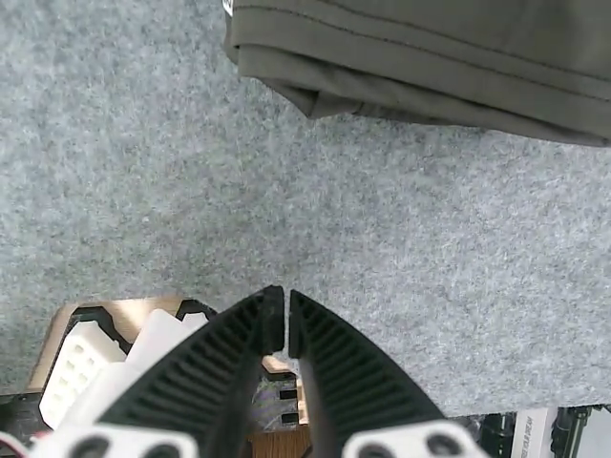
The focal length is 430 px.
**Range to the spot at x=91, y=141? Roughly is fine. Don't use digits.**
Eight inches

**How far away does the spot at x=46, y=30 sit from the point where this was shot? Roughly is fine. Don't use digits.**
Seven inches

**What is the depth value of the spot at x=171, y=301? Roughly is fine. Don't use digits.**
Nine inches

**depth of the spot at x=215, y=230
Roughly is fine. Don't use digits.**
Eight inches

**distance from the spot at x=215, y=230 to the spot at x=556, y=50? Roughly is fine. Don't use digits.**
Six inches

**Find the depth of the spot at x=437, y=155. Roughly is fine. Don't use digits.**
Eight inches

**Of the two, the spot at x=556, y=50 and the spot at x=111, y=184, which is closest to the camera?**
The spot at x=556, y=50

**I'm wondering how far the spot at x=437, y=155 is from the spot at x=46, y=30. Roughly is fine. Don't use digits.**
Seven inches

